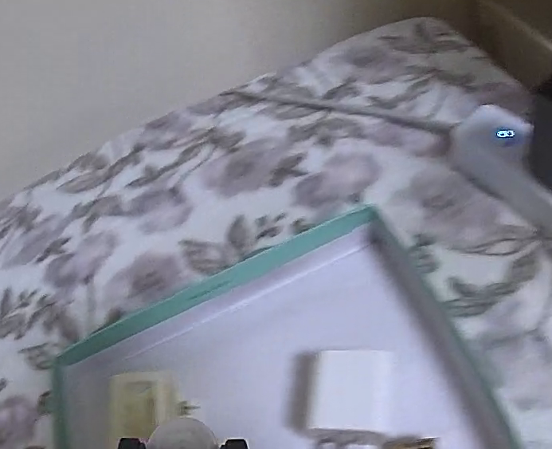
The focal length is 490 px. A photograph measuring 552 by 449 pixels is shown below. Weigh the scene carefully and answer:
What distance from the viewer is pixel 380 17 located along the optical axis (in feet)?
1.637

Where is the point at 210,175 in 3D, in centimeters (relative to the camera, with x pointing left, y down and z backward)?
(5.3, -4.1, -40.3)

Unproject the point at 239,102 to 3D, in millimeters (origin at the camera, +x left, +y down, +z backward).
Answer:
(31, -118, -463)

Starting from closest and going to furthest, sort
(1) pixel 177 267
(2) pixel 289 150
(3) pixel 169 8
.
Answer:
(1) pixel 177 267
(2) pixel 289 150
(3) pixel 169 8

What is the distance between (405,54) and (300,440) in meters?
0.364

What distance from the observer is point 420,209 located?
0.325 meters

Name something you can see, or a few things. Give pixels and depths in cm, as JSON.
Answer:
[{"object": "blocky white plug", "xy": [352, 403], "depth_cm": 22.2}]

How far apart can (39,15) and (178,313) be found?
32.2 cm

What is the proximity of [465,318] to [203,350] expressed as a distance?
16.1 centimetres

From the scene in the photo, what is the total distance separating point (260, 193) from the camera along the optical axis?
0.374 metres

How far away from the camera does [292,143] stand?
0.402 meters

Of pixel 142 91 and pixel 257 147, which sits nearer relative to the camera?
pixel 257 147

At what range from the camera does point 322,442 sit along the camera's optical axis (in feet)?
0.777

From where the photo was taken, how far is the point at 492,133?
312 mm

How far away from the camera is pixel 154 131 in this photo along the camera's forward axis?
1.555 ft

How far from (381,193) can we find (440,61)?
17.8 cm

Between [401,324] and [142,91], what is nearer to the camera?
[401,324]

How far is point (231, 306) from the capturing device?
1.013 feet
